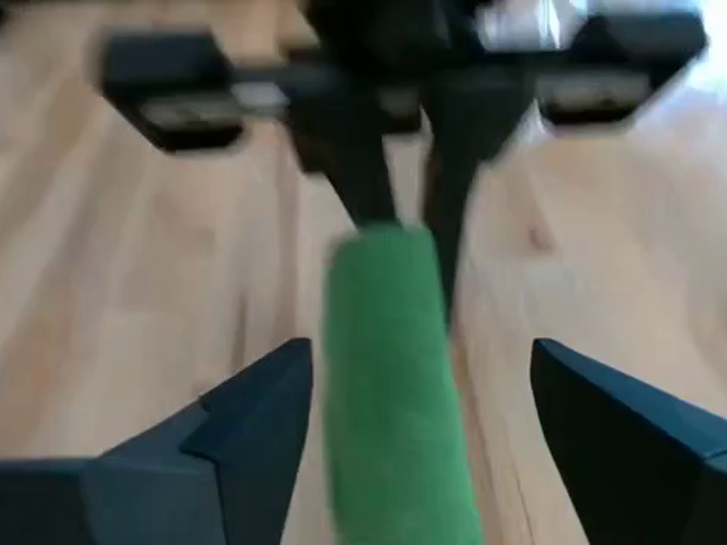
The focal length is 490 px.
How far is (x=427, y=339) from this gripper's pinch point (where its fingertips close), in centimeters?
2.6

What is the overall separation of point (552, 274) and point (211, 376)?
0.538 ft

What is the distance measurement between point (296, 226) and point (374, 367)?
14.5cm

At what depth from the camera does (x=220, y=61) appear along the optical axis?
15.1cm

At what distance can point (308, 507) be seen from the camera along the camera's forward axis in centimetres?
17.5

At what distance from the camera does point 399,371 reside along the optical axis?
13.1 cm

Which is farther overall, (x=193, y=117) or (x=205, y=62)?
(x=193, y=117)

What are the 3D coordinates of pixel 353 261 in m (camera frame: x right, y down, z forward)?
(-0.003, -0.003, 0.142)

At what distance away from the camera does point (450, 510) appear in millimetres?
125

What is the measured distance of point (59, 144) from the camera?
1.037 feet

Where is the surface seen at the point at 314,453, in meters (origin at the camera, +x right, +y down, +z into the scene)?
(-0.019, 0.069, 0.187)

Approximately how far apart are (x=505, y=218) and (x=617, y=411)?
0.648 feet

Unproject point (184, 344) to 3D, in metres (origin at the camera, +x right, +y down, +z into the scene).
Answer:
(-0.079, 0.032, 0.220)

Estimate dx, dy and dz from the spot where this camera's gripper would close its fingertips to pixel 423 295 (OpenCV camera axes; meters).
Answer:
(0.003, -0.012, 0.029)

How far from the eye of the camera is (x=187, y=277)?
243mm

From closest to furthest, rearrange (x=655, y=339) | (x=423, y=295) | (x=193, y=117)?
(x=423, y=295) < (x=193, y=117) < (x=655, y=339)

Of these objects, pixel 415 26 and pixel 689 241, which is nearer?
pixel 415 26

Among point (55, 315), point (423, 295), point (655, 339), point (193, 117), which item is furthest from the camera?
point (55, 315)

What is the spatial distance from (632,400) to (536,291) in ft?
0.532

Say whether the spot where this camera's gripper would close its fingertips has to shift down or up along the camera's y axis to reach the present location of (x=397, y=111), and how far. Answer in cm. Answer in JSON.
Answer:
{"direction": "up", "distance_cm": 6.8}

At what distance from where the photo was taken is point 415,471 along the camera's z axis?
126mm

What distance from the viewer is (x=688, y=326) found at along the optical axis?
0.214 meters

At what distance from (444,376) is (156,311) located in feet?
0.504

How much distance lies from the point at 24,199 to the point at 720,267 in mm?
375

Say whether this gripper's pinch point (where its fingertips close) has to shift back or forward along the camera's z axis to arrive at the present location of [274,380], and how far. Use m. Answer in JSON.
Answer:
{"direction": "back", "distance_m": 0.027}

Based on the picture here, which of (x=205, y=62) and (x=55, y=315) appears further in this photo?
(x=55, y=315)

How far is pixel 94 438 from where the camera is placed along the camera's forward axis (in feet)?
0.640
